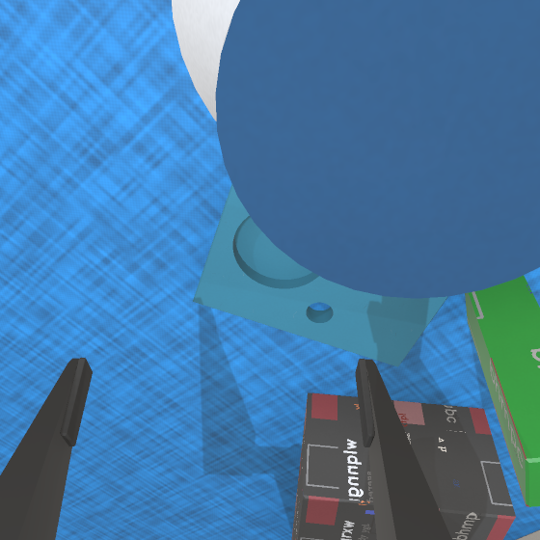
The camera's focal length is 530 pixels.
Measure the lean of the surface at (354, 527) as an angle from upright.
around 90°
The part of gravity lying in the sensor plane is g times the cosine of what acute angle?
around 54°
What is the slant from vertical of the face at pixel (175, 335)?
around 90°
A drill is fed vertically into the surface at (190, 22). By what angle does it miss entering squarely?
around 61°
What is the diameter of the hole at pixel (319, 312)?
around 1 cm
